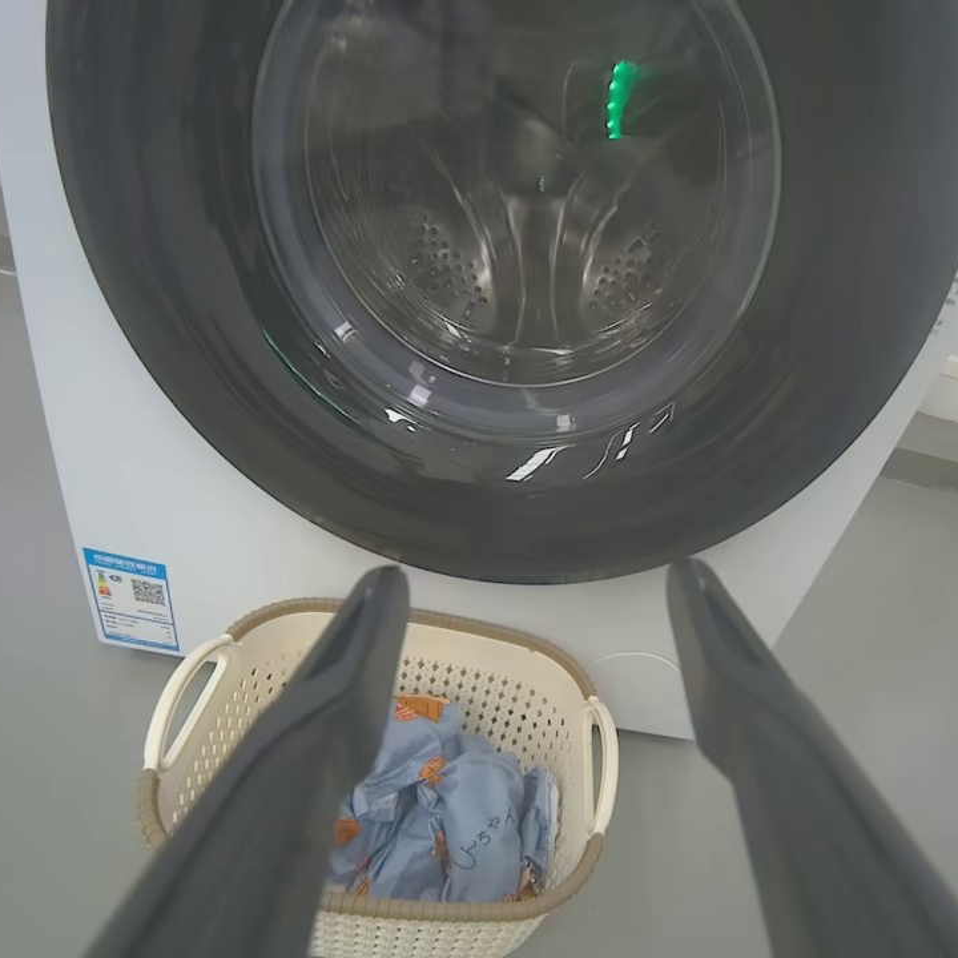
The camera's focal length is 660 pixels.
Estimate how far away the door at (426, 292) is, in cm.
36.8
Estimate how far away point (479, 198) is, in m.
0.415
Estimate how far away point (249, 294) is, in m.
0.402
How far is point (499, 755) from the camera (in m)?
0.511
